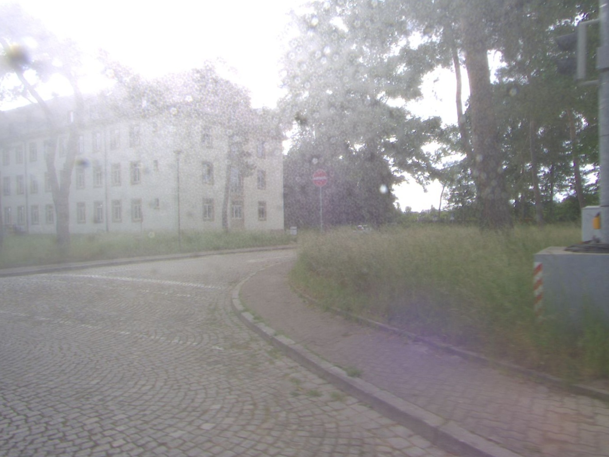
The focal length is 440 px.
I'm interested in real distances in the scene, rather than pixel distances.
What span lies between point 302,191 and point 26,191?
40505mm

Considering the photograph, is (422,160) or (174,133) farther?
(174,133)

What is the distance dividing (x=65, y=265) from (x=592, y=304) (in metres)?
18.7

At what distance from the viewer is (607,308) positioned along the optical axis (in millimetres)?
3813

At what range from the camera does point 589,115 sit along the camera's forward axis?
7303mm

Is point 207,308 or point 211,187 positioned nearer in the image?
point 207,308

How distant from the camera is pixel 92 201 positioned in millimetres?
48370

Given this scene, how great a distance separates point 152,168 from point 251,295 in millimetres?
36545

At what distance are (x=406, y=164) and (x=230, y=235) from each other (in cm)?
1573

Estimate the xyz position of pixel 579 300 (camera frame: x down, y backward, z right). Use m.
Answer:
(0.67, -3.99, 2.67)

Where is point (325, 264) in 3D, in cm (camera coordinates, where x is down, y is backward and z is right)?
(79, -979, 48)

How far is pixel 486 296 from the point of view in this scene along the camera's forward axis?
4.69 m

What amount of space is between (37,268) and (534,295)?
18.0 metres

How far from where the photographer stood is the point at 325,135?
17.2 metres

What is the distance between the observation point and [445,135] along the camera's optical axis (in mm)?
19694

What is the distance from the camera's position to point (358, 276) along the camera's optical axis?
24.8 ft

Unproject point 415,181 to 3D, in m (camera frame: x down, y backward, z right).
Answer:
(-2.07, -19.67, 5.13)

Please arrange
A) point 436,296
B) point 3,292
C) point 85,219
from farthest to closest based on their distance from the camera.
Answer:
point 85,219 → point 3,292 → point 436,296

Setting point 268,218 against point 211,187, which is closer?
point 211,187

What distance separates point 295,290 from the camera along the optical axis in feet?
32.0

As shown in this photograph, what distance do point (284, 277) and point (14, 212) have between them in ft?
185

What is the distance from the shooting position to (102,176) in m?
47.2

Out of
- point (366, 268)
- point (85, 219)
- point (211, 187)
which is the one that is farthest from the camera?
point (85, 219)
